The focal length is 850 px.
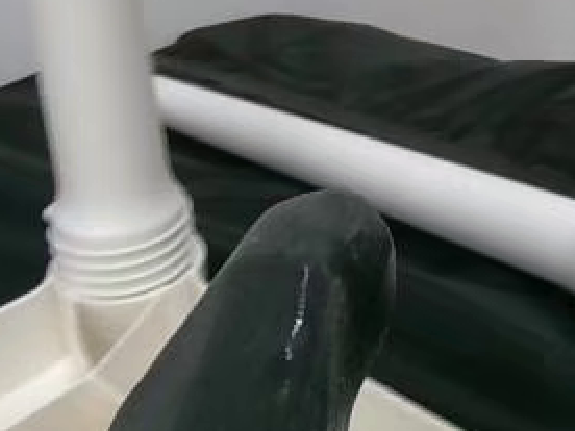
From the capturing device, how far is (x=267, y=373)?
0.210 ft

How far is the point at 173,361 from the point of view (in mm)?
69

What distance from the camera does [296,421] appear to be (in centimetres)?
6.3

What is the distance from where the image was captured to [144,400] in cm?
6.7

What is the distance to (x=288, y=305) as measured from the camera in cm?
7.0

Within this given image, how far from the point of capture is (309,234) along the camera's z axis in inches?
3.29

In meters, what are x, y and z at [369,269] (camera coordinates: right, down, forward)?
(0.008, 0.006, 0.086)

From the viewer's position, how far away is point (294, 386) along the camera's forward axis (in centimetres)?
6.4

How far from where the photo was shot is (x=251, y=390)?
0.063m

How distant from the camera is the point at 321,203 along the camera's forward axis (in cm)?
9.5
